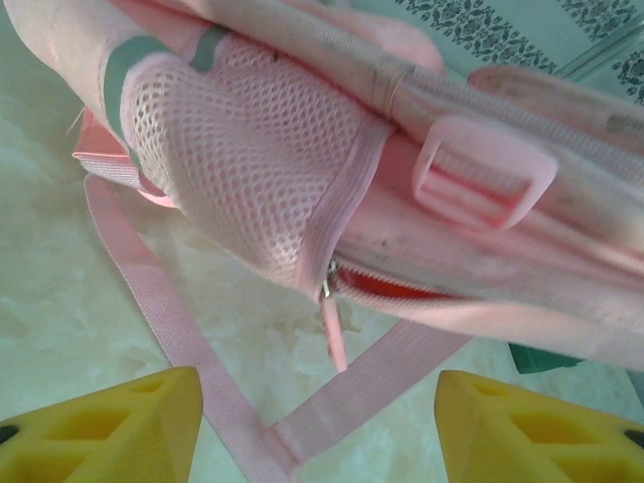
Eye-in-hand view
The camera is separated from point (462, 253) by 11.4 cm.
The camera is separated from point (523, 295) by 11.0 cm.
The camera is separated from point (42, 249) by 20.2 cm.
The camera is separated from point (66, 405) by 7.2 cm.
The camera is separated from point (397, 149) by 12.4 cm.
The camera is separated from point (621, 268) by 10.9 cm.
